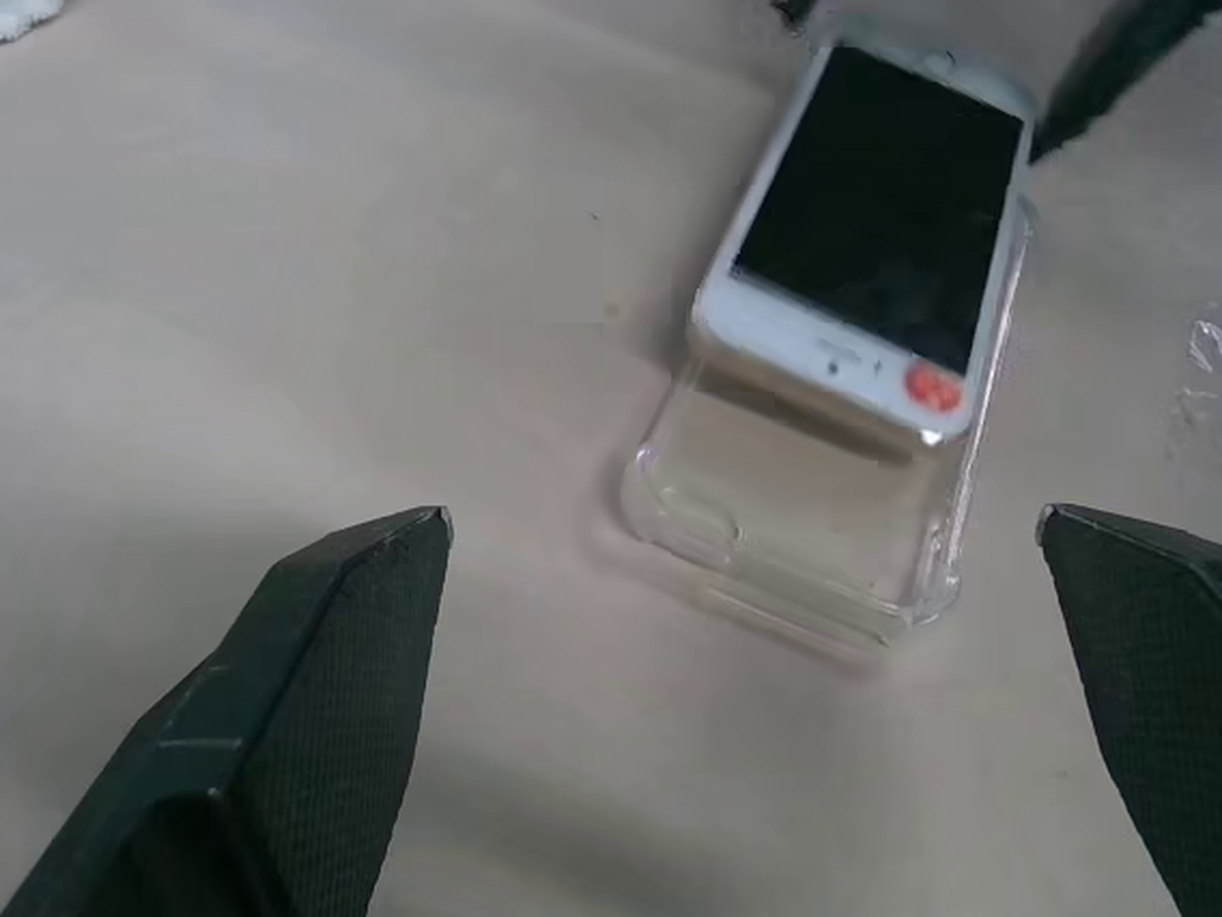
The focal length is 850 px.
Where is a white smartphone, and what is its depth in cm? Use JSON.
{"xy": [850, 291], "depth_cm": 16.6}
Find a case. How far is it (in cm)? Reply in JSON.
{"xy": [822, 537], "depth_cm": 14.9}
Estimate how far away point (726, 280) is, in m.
0.16
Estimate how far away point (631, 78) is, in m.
0.20
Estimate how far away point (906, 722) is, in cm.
13.2
